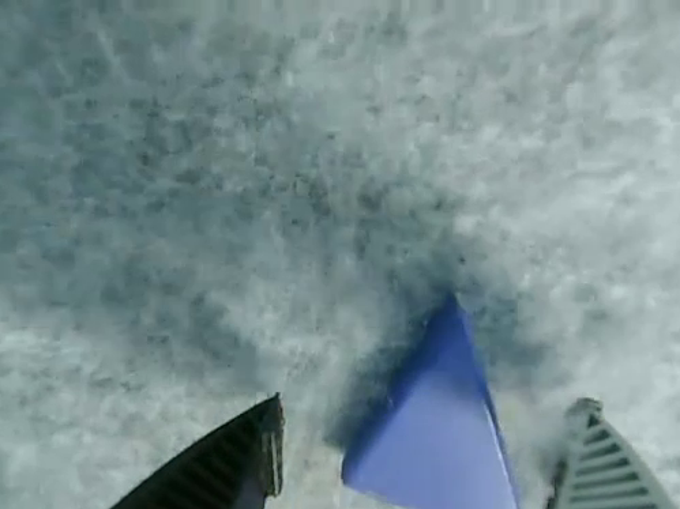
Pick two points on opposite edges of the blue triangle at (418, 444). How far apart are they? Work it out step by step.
Real size ≈ 3.3 cm
Edge pixels: (343, 467), (497, 422)
Apparent size = √((497 - 343)² + (467 - 422)²) = 160 px
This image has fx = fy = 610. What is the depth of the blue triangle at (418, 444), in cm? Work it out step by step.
Distance = focal length · real size / apparent size = 610 · 3.3 / 160 = 12.6 cm
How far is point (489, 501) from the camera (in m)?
0.126
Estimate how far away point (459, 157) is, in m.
0.103
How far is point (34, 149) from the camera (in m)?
0.105
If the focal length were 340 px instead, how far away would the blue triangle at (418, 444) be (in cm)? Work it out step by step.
Distance = focal length · real size / apparent size = 340 · 3.3 / 160 = 7.0 cm
